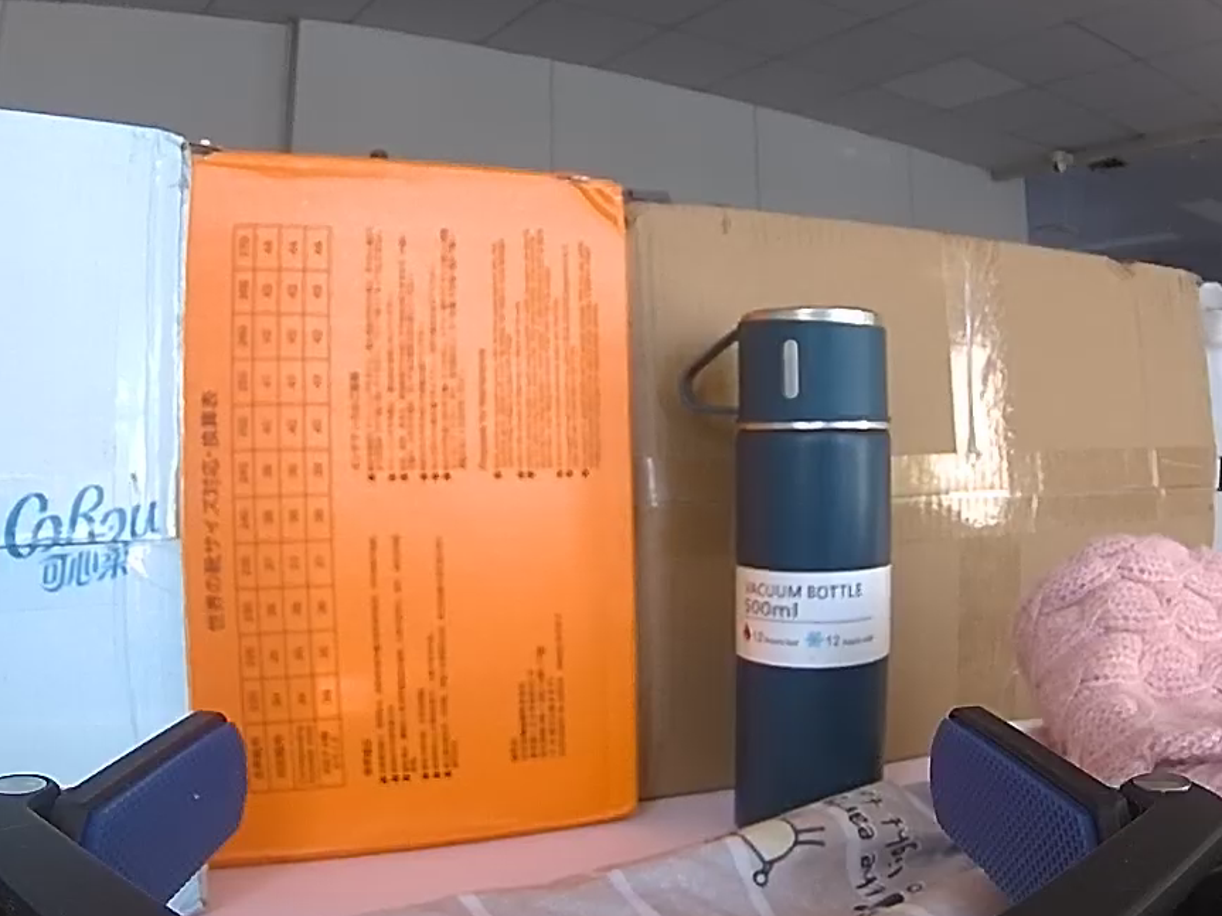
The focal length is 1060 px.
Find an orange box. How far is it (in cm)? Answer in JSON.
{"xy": [411, 493], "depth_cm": 43.1}
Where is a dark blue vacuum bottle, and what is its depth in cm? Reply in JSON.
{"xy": [812, 627], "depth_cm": 42.5}
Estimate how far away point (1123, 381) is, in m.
0.59
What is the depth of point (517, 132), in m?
4.49
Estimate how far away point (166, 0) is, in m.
3.66
